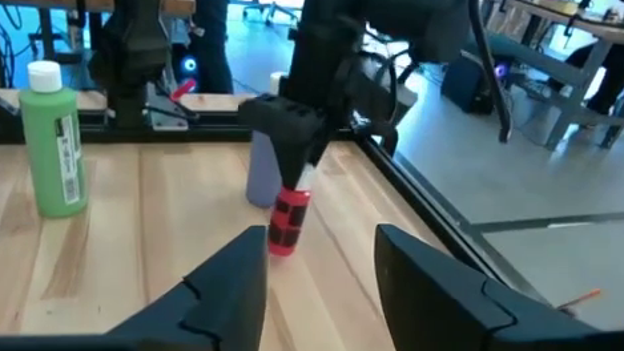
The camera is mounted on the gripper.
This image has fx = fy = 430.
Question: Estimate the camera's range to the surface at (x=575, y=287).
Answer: about 75.3 inches

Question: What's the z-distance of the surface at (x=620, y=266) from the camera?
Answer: about 83.1 inches

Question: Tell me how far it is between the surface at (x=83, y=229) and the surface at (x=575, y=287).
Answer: about 80.9 inches

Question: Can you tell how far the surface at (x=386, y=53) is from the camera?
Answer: about 14.6 inches

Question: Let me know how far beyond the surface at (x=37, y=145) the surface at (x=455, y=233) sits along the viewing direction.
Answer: about 5.3 inches

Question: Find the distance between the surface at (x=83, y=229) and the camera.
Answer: about 17.6 inches

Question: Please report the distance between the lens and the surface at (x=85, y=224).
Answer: about 17.9 inches

